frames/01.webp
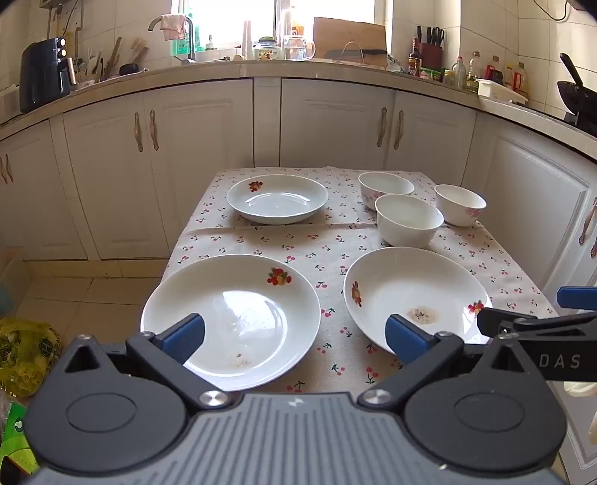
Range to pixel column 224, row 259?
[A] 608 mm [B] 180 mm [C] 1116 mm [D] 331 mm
D
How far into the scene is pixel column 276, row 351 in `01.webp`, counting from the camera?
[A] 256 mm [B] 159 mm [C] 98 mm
A
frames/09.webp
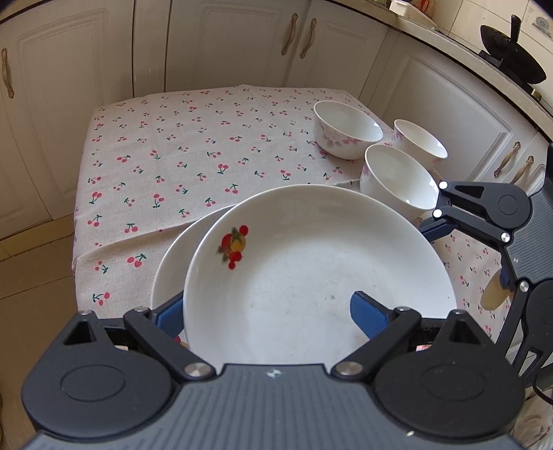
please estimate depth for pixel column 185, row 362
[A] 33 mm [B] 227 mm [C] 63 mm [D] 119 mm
C
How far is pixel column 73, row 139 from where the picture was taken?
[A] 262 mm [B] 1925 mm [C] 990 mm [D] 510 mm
D
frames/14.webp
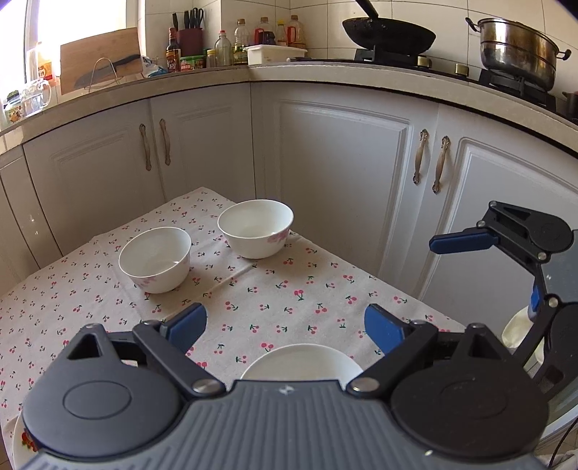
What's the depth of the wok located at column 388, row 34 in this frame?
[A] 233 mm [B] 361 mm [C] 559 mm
C
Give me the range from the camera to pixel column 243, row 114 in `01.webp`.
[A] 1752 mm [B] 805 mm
B
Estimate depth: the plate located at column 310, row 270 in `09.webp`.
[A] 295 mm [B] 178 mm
B
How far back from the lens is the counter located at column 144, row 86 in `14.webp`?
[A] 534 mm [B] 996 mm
A
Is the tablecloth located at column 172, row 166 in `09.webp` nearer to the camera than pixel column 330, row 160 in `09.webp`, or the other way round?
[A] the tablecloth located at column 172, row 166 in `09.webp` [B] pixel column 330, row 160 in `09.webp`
A
